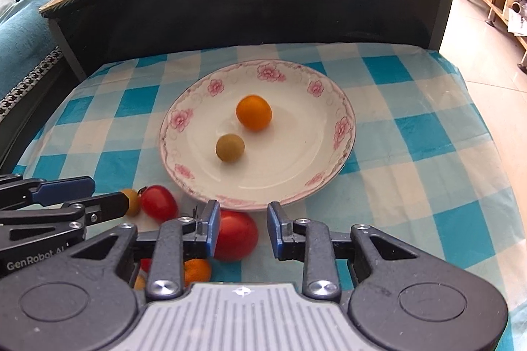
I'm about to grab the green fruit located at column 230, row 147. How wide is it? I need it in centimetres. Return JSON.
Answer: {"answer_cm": 2.6}
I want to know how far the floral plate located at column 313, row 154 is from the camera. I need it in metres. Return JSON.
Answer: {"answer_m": 0.241}
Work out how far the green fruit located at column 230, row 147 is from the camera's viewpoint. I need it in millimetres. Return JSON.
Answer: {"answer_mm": 240}
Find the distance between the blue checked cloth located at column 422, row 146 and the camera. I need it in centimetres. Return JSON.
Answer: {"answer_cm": 22.7}
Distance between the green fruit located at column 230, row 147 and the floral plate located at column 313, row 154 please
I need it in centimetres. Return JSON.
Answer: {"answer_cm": 7.6}
